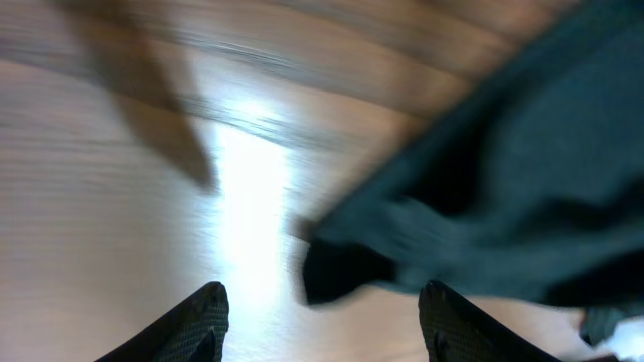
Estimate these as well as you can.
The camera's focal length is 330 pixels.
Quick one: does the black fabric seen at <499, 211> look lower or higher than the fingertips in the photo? The black fabric seen at <499, 211> is higher in the photo.
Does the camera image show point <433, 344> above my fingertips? No.
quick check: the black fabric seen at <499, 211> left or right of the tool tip Right, judging by the image.
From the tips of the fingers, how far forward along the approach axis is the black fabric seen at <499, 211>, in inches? Around 2.2 inches to go.
